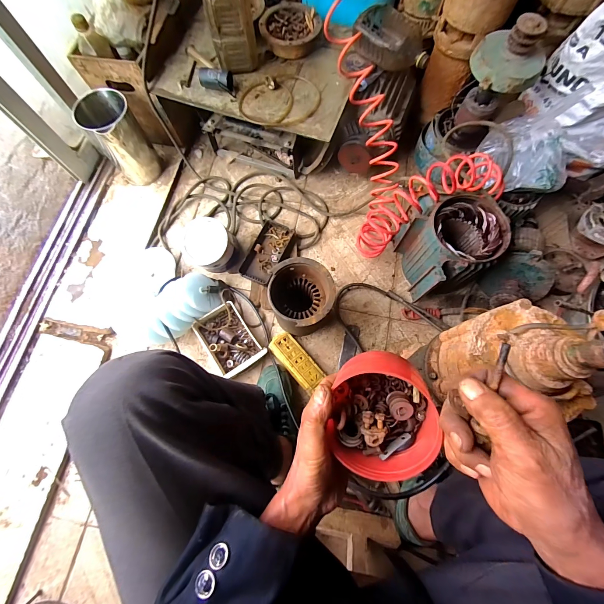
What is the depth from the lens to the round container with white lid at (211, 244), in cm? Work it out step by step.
Edges: (208, 216), (208, 271)
Physical span parallel to the image plane ≈ 14.5 cm
Span in pixels = 271 − 216 = 55 px
Focal length ≈ 290 px
Depth = focal length × physical span / span in pixels = 290 × 14.5 / 55 = 76.5 cm
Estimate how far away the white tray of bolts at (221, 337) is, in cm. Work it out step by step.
Edges: (212, 310), (249, 368)
Physical span parallel to the image plane ≈ 17.5 cm
Span in pixels = √((249 − 212)² + (368 − 310)²) = 69 px
Depth = focal length × physical span / span in pixels = 290 × 17.5 / 69 = 73.6 cm
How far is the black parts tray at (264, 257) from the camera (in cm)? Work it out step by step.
Edges: (284, 225), (252, 281)
Physical span parallel to the image plane ≈ 18.1 cm
Span in pixels = √((284 − 252)² + (281 − 225)²) = 64 px
Depth = focal length × physical span / span in pixels = 290 × 18.1 / 64 = 82.0 cm
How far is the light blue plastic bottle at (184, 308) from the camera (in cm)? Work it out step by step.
Edges: (147, 336), (217, 281)
Physical span parallel to the image plane ≈ 22.5 cm
Span in pixels = √((217 − 147)² + (336 − 281)²) = 89 px
Depth = focal length × physical span / span in pixels = 290 × 22.5 / 89 = 73.3 cm
